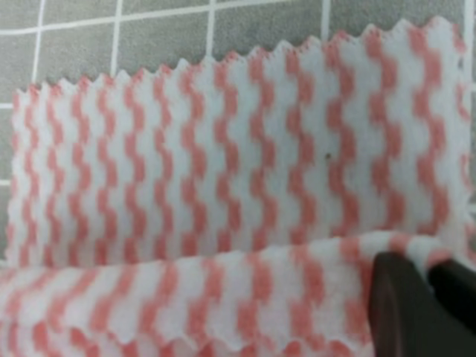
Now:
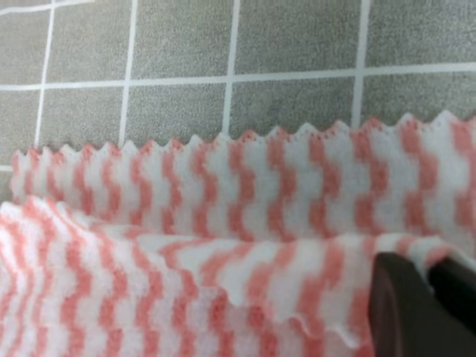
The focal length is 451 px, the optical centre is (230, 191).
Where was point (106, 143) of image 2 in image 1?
[101, 74]
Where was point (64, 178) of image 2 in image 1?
[62, 109]
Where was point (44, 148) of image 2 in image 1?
[43, 83]
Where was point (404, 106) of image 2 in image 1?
[366, 19]
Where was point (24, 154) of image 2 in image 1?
[24, 91]
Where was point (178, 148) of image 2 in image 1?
[167, 72]
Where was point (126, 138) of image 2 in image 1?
[118, 68]
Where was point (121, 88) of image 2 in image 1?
[112, 23]
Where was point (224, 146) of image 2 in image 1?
[209, 67]
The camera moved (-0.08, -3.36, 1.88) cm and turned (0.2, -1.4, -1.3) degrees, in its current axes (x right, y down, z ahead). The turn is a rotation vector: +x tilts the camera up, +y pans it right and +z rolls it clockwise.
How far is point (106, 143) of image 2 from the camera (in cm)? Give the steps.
Match in image 1: (101, 74)
Lens distortion: small
Without the rotation = (101, 74) rotated by (-0.2, 1.4, 1.3) degrees = (116, 74)
Parallax in y = 74 - 143 = -69 px
Pixels from centre = 74 - 191 = -117 px
Depth = (focal length * move down - pixels from centre * move ahead) / parallax = (451 * (-3.36) - (-117) * 1.88) / (-69) = (-1515.36 - (-219.96)) / (-69) = -1295.4 / (-69) = 18.8 cm
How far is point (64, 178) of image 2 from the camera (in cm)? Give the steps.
Match in image 1: (62, 109)
Lens distortion: small
Without the rotation = (62, 109) rotated by (-0.2, 1.4, 1.3) degrees = (76, 108)
Parallax in y = 108 - 178 = -70 px
Pixels from centre = 108 - 191 = -83 px
Depth = (focal length * move down - pixels from centre * move ahead) / parallax = (451 * (-3.36) - (-83) * 1.88) / (-70) = (-1515.36 - (-156.04)) / (-70) = -1359.32 / (-70) = 19.4 cm
